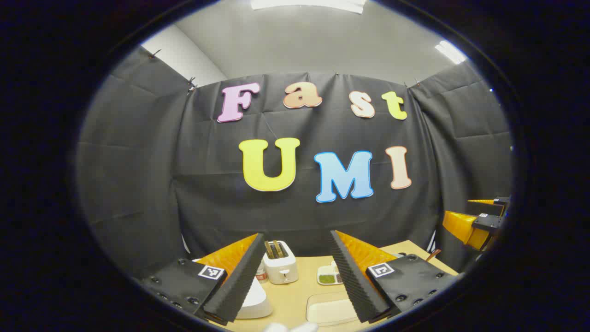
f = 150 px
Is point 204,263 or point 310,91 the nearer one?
Point 204,263.
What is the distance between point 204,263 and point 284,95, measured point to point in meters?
1.082 meters.
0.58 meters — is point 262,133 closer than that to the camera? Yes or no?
No.
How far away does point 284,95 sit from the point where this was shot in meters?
0.925 meters.
